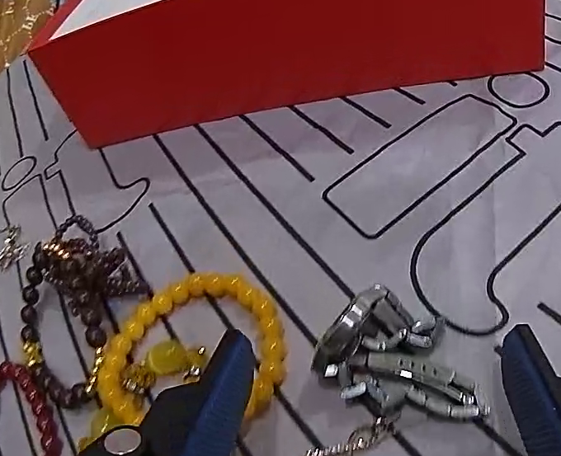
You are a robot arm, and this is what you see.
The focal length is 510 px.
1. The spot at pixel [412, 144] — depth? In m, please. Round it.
0.19 m
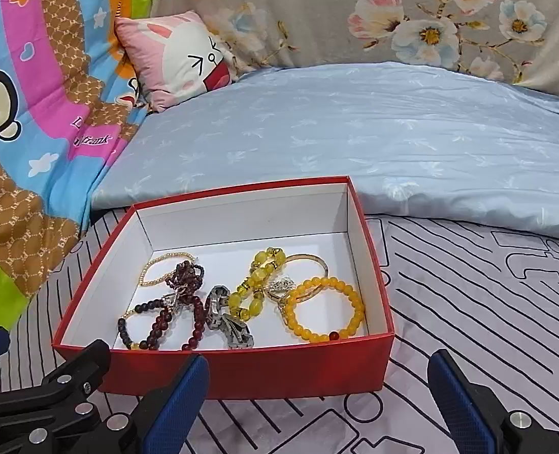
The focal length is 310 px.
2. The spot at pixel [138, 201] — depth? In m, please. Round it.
0.41 m
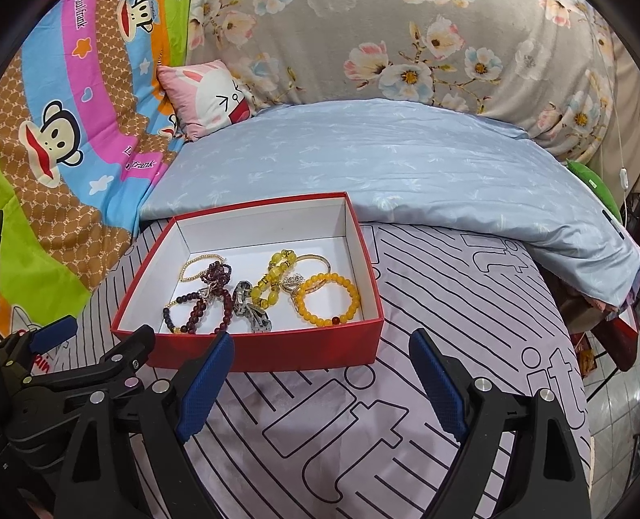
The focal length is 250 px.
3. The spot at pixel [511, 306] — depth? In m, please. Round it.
0.22 m
